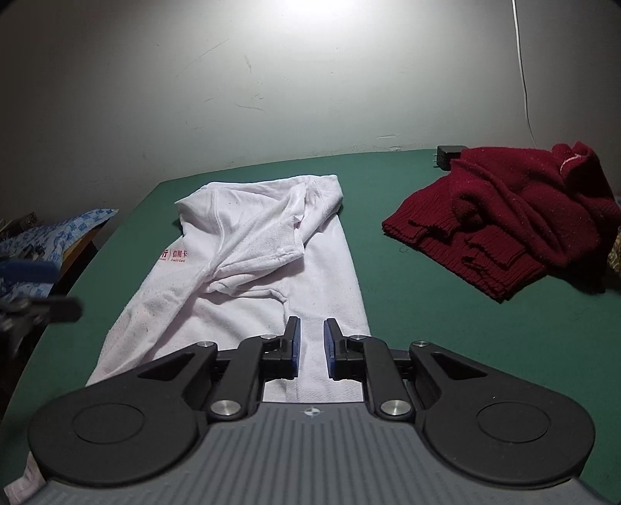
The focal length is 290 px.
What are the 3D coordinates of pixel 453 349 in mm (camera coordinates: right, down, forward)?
(120, 82, 214)

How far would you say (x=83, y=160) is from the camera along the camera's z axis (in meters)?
0.585

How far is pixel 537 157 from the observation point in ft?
0.901

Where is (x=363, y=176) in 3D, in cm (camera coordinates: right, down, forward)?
(9.4, -13.4, 49.9)

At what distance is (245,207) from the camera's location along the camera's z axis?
391 mm

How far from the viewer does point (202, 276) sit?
0.957ft

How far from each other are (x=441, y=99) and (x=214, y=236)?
1.767 feet

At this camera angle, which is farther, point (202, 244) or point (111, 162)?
point (111, 162)

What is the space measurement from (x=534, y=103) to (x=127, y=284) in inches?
36.21

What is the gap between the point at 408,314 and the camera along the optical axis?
9.93 inches

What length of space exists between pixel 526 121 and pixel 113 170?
41.94 inches

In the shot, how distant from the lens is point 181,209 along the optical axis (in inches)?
16.22

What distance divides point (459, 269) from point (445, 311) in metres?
0.061

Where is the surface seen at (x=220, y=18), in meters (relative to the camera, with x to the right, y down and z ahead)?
(-0.182, -0.468, 0.420)

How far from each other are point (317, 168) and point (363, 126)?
14.7 centimetres

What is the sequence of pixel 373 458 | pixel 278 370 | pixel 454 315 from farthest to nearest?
pixel 454 315 → pixel 278 370 → pixel 373 458

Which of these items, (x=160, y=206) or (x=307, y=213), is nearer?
(x=307, y=213)

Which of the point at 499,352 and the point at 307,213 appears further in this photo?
the point at 307,213

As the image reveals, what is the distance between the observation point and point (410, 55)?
47.0cm

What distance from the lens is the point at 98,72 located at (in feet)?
1.474

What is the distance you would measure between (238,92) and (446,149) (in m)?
0.430

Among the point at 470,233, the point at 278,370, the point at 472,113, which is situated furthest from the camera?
the point at 472,113

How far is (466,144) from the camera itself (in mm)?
583
